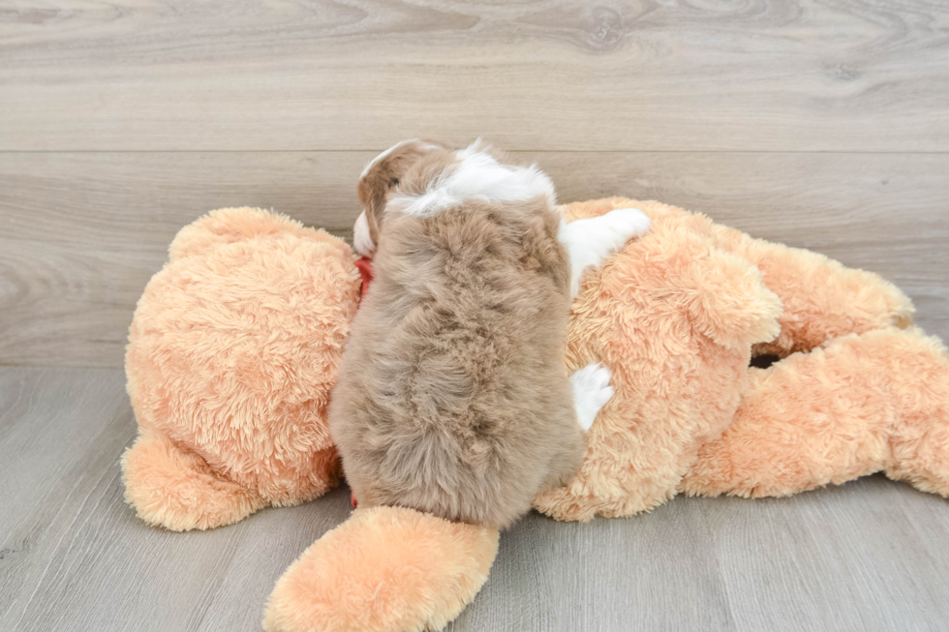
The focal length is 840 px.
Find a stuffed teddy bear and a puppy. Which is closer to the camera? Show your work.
Stuffed teddy bear: at (238, 371), depth ≈ 61.0 cm
Puppy: at (466, 335), depth ≈ 54.0 cm
Comparison: 54.0 < 61.0
Answer: puppy
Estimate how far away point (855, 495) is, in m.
0.638
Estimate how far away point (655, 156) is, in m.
0.705
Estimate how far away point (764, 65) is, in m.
0.671
